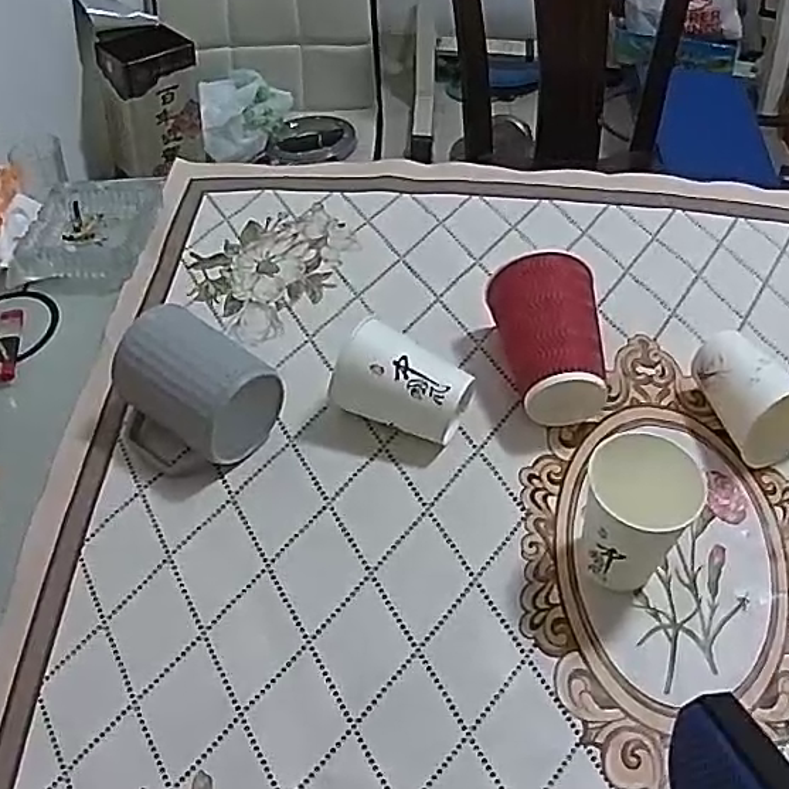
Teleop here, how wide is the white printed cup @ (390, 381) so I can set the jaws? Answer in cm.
Probably around 6.0cm.

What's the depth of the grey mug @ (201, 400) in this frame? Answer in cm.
Roughly 57.8cm from the viewpoint.

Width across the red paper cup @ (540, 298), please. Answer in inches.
Approximately 2.9in.

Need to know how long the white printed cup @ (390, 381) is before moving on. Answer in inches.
Around 3.6in, longest side.

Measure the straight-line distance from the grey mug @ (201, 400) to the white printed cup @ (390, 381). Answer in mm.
129mm

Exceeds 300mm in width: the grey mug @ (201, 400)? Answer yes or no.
No

